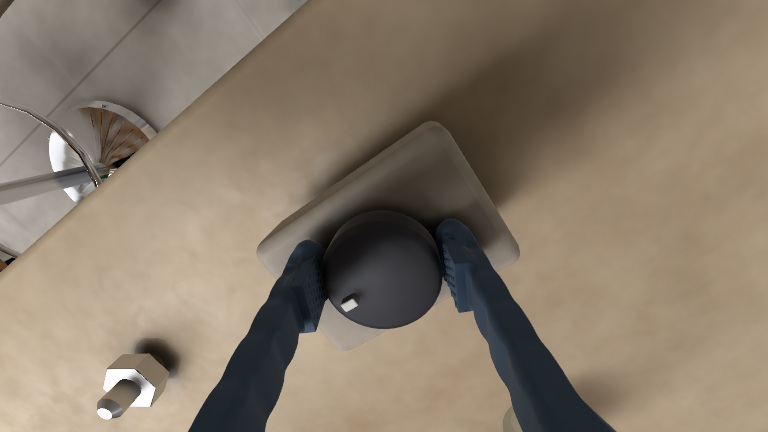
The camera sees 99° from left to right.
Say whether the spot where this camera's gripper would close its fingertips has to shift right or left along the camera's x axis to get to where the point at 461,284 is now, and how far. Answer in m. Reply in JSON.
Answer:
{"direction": "right", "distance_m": 0.033}

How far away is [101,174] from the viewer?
3.498 feet

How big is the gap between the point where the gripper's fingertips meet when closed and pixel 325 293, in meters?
0.03

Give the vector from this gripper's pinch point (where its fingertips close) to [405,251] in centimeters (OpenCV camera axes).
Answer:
(1.1, -0.6, -2.3)

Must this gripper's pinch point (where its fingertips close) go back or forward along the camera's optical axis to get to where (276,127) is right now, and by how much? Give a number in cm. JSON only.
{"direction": "forward", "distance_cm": 6.1}

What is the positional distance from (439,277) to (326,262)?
55 millimetres

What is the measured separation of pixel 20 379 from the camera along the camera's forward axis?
0.34m

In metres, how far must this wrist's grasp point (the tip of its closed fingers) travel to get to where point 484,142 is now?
0.12

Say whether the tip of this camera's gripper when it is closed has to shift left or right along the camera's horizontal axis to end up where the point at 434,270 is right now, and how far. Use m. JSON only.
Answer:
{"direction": "right", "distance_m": 0.025}

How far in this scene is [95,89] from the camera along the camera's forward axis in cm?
106.3

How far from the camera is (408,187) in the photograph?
0.551 ft

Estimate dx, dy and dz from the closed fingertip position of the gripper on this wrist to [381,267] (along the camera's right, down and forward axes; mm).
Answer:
(0, 2, -19)

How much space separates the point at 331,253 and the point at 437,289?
0.05 metres

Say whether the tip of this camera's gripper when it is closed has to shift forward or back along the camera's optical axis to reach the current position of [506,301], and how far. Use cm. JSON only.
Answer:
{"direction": "back", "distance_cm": 6.5}

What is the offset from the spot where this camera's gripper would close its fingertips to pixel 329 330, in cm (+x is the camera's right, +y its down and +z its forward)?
(-3.3, 4.7, 2.6)

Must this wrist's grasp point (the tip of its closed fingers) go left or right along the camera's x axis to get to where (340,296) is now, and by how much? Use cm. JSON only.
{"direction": "left", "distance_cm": 2.1}

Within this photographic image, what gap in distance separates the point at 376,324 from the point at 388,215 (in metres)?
0.06

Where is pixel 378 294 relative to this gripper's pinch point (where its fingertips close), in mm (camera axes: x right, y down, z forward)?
(-2, 16, -14)

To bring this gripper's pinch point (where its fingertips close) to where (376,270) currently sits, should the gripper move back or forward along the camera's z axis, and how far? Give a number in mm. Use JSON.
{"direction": "back", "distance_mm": 18}

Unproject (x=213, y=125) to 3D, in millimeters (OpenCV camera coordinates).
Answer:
(-124, -66, 238)
